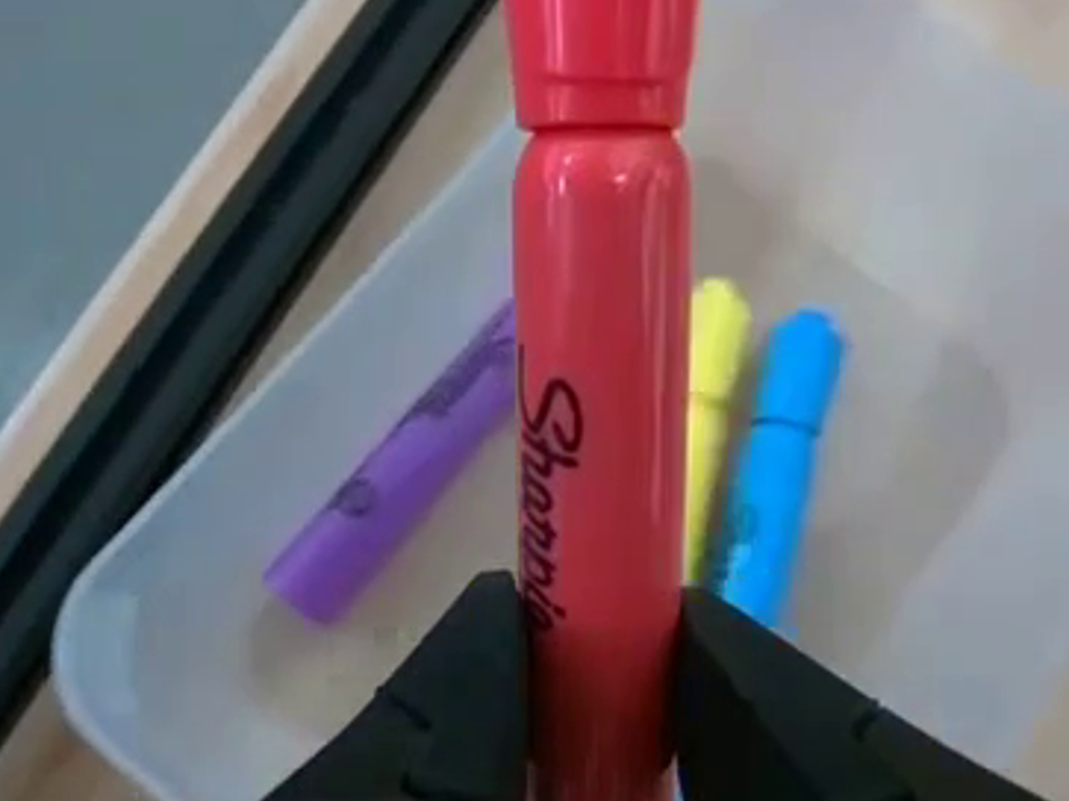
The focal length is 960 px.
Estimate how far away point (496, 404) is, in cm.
20.3
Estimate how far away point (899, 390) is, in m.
0.219
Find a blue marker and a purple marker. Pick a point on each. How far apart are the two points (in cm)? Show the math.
Blue marker: pixel (767, 505), depth ≈ 19.0 cm
Purple marker: pixel (334, 555), depth ≈ 19.1 cm
Gap across the image ≈ 8.7 cm
Depth gap = 19.1 - 19.0 = 0.1 cm
Distance = sqrt(gap across the image^2 + depth gap^2) = sqrt(8.7^2 + 0.1^2) = 8.7 cm
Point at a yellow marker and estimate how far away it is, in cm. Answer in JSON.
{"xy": [722, 313], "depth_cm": 21.3}
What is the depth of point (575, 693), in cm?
8.4
